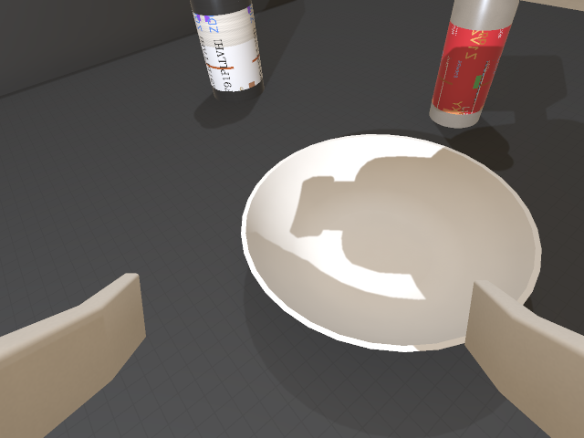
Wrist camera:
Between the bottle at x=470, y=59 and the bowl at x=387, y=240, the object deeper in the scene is the bottle.
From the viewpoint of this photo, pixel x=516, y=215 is 21.9 cm away.
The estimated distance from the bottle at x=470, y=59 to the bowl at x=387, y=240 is 18.3 cm.
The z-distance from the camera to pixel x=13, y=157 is 38.1 cm.
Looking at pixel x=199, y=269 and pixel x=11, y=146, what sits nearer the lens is pixel x=199, y=269.
